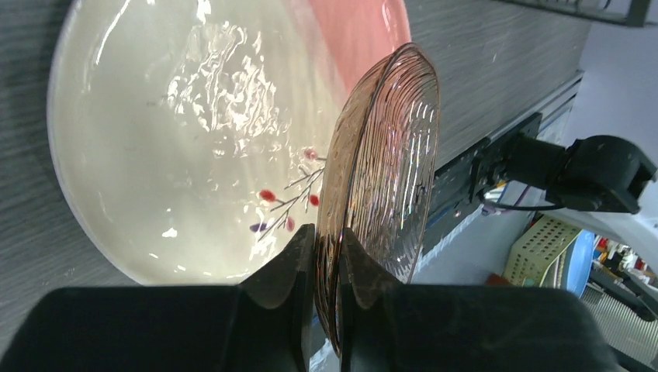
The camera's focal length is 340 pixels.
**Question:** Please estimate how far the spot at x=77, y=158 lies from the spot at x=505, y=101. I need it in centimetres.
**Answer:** 43.4

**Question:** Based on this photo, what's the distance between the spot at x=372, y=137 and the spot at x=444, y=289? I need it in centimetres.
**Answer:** 11.7

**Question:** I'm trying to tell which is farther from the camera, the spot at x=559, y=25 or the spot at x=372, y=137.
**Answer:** spot at x=559, y=25

